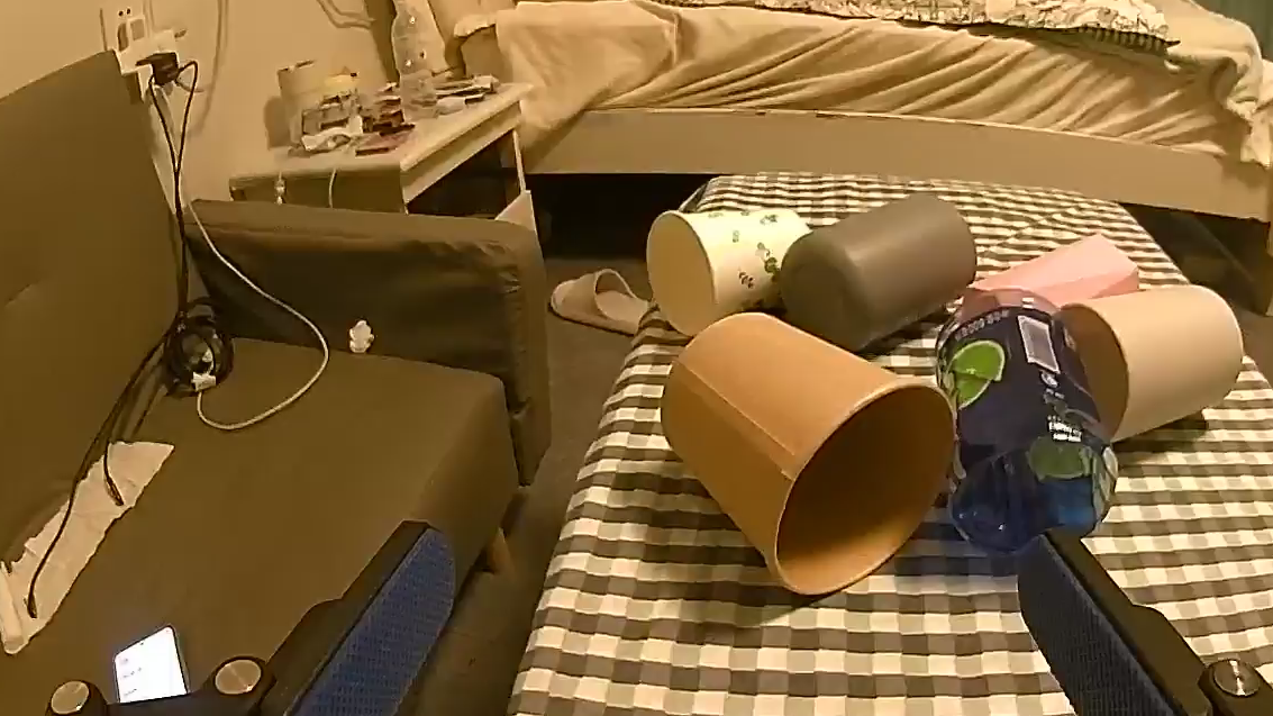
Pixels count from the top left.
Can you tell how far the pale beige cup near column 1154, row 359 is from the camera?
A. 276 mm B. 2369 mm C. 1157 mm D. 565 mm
A

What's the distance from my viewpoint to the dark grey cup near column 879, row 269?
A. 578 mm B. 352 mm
B

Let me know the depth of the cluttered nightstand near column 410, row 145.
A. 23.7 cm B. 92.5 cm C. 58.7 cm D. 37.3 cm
B

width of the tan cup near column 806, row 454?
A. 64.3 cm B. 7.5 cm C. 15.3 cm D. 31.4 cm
B

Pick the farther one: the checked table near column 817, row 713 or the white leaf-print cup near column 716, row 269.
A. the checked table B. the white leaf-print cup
B

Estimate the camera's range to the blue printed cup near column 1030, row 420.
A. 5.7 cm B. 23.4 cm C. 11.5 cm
B

